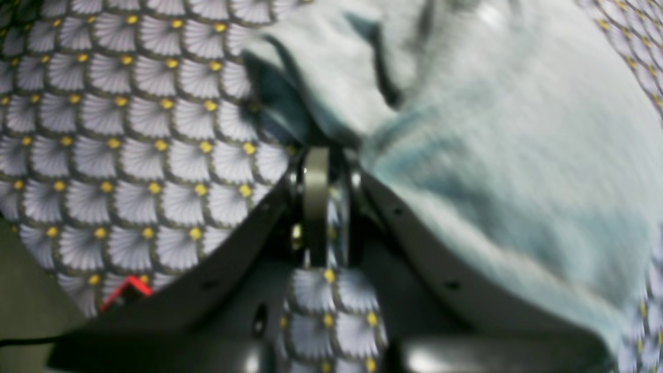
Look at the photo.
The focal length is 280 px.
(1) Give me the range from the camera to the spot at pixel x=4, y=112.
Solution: Approximately 0.173 metres.
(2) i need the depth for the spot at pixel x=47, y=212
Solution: The camera is 0.170 metres from the spot at pixel x=47, y=212.
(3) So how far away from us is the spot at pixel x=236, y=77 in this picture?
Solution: Looks like 0.185 metres.
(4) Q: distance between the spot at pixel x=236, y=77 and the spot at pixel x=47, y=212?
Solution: About 0.141 metres.
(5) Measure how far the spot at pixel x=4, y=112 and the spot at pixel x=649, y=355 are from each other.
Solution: The distance is about 0.452 metres.
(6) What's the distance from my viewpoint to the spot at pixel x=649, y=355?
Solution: Roughly 0.188 metres from the viewpoint.
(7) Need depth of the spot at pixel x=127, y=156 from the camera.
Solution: Around 0.177 metres.
